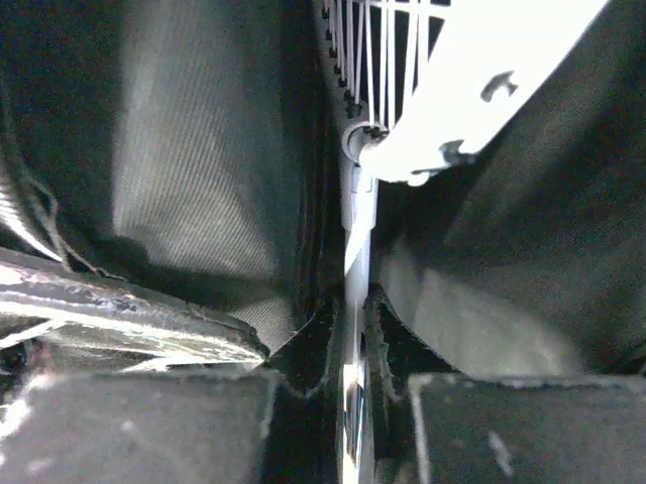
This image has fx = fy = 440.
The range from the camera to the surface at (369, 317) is 110 mm.
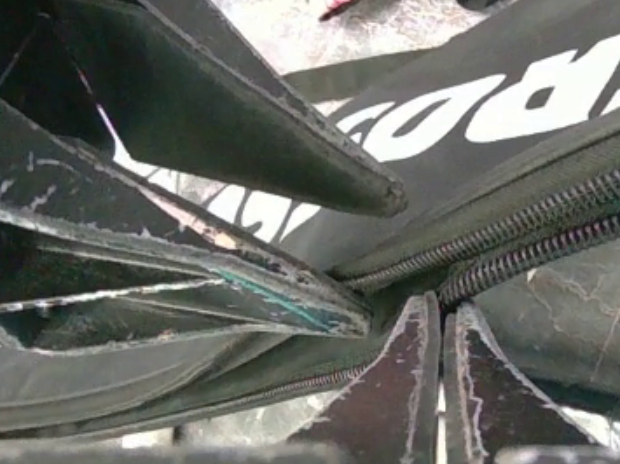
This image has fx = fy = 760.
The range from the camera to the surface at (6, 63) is 167 mm.
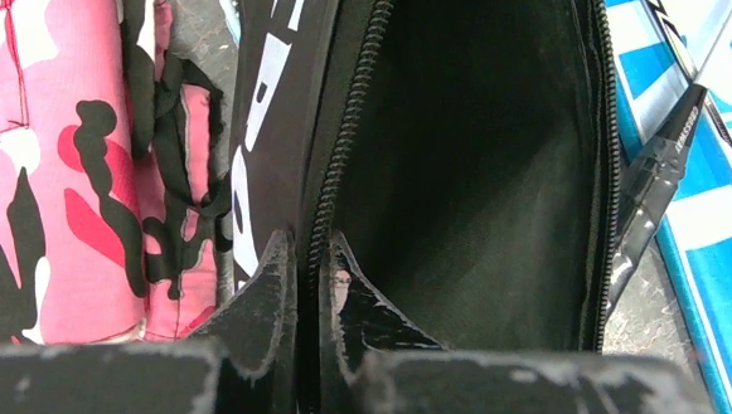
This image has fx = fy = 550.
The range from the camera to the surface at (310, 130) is 112 mm.
